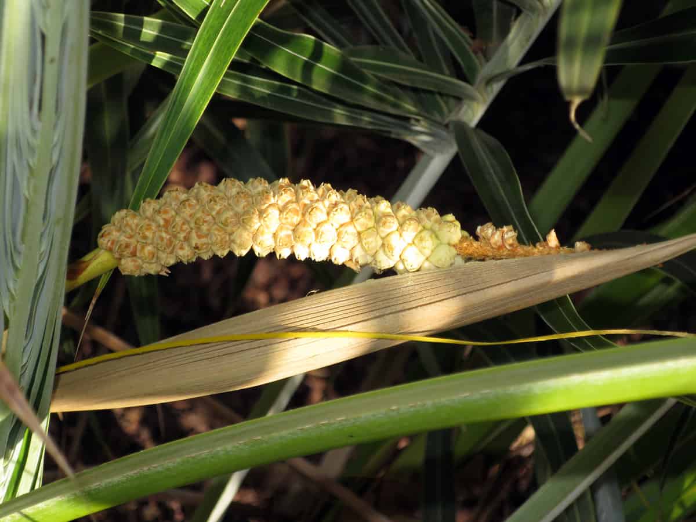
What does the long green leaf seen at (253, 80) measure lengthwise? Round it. Around 18 centimetres
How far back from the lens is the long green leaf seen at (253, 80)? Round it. Around 46 centimetres
